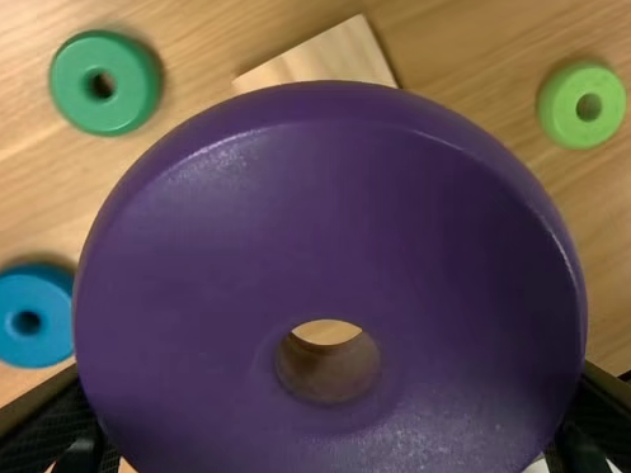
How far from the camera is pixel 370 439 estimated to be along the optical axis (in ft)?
0.246

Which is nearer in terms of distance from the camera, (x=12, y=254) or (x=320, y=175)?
(x=320, y=175)

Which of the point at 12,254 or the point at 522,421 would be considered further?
the point at 12,254

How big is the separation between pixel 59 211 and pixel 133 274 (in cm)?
27.5

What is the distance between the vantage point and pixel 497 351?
0.070 m

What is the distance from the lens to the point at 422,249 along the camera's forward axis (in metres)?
0.064

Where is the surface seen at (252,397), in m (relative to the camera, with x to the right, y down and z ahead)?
(-0.009, 0.023, 0.073)

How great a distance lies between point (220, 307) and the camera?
67mm

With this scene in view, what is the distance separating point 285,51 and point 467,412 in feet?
0.847

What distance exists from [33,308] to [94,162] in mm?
95

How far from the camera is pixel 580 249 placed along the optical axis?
346 millimetres

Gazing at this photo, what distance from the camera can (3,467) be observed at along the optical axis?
0.066 meters

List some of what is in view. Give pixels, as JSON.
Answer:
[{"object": "purple ring", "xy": [321, 212]}, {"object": "dark blue ring", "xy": [0, 303]}, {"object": "dark green ring", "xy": [71, 83]}]

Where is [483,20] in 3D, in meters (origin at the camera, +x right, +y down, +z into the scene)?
(0.103, -0.132, 0.294)

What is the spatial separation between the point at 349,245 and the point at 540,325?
29mm

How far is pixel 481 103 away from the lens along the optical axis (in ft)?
1.014

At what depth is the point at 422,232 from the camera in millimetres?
63

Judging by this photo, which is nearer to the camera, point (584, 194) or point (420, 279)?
point (420, 279)
